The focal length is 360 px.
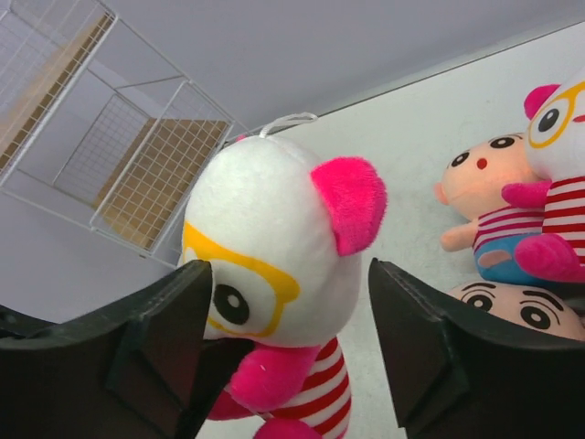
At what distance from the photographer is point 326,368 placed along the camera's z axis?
0.188 metres

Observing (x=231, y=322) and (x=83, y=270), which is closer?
(x=231, y=322)

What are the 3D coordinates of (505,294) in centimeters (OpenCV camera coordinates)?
(19.2, 6.8, 31.9)

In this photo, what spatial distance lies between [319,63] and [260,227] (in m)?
0.624

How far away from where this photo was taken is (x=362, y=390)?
1.443 ft

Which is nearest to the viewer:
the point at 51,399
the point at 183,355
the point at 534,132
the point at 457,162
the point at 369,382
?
the point at 51,399

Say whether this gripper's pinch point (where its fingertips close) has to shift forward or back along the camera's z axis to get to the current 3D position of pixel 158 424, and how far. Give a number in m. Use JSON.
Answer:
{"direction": "back", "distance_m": 0.059}

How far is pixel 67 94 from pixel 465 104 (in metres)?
0.516

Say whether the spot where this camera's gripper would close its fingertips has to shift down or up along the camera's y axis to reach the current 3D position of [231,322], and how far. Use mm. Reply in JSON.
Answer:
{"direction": "down", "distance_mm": 26}

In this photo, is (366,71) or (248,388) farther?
(366,71)

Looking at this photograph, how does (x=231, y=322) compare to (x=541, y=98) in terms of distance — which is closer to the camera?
(x=231, y=322)

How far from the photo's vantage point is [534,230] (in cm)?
33.4

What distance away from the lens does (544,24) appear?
1.731 ft

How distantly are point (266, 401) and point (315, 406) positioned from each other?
36mm

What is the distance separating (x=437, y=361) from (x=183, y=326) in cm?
7.2

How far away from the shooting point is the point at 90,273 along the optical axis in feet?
2.345

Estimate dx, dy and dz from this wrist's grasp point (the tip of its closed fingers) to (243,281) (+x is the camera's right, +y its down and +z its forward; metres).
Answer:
(-0.016, 0.006, -0.005)

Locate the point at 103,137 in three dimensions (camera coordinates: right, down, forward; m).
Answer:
(-0.351, -0.151, 0.671)

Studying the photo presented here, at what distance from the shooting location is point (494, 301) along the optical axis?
0.316 metres

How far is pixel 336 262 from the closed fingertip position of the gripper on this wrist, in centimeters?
2.2

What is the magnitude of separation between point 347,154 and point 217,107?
29.0cm

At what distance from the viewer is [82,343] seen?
0.062 meters

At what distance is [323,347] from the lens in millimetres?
186

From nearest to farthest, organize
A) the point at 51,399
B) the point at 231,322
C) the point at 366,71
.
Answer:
1. the point at 51,399
2. the point at 231,322
3. the point at 366,71

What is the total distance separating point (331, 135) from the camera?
69.9 centimetres

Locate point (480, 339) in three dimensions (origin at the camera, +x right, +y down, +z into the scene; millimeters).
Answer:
(35, 22, 66)

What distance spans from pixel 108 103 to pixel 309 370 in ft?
2.070
